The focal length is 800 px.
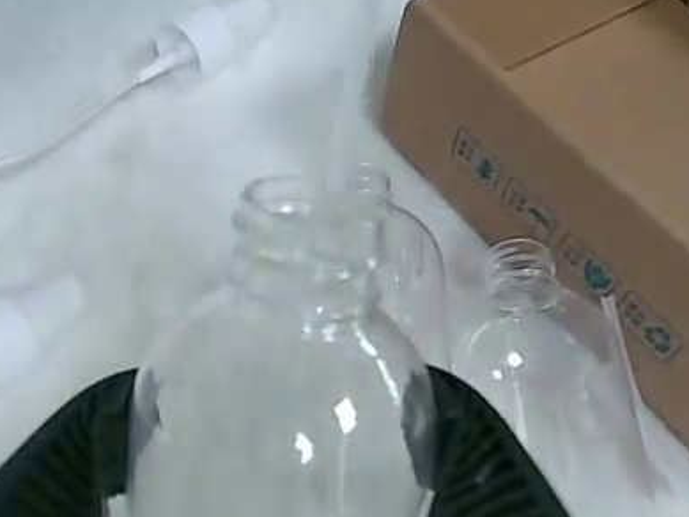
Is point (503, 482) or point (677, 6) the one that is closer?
point (503, 482)

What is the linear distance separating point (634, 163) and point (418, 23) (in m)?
0.099

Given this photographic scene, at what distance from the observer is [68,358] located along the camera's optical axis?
0.218 m

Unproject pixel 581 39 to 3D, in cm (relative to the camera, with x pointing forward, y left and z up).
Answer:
(33.5, -9.5, 8.7)

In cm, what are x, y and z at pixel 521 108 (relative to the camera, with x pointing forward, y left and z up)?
(22.7, -4.8, 4.1)

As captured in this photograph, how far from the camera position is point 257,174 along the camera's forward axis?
27.1 centimetres

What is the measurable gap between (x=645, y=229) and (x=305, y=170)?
11.4cm

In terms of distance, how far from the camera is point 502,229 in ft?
0.831

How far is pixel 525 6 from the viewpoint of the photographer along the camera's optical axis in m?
0.296

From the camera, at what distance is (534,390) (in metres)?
0.230

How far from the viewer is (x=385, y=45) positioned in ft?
1.077

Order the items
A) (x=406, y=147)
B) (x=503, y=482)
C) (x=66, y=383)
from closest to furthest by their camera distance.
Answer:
(x=503, y=482) → (x=66, y=383) → (x=406, y=147)

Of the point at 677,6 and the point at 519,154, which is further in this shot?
the point at 677,6

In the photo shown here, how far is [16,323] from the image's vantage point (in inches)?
8.70

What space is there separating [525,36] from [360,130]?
0.239 feet

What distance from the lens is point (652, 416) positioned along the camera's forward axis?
9.09 inches

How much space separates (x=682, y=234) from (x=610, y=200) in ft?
0.066

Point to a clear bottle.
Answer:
(293, 466)
